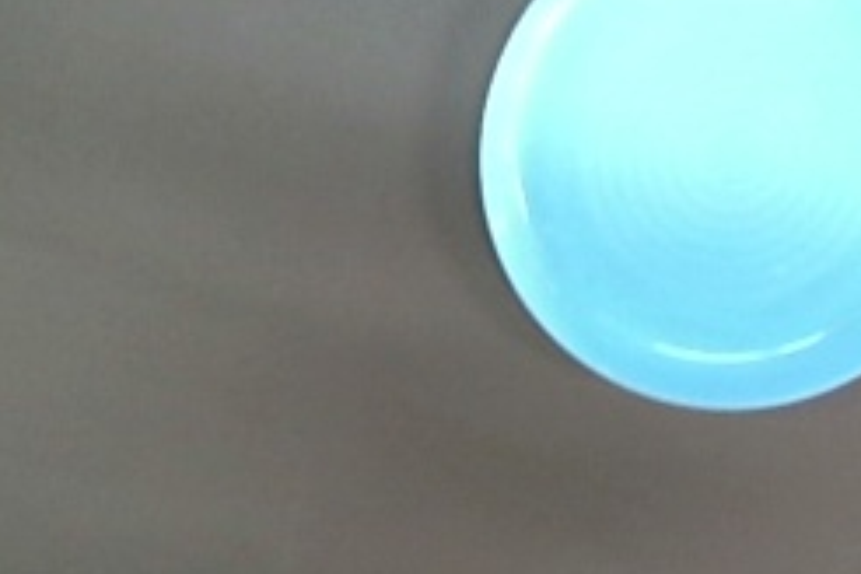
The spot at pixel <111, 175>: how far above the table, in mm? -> It's 0 mm up.
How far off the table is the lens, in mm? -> It's 497 mm up.
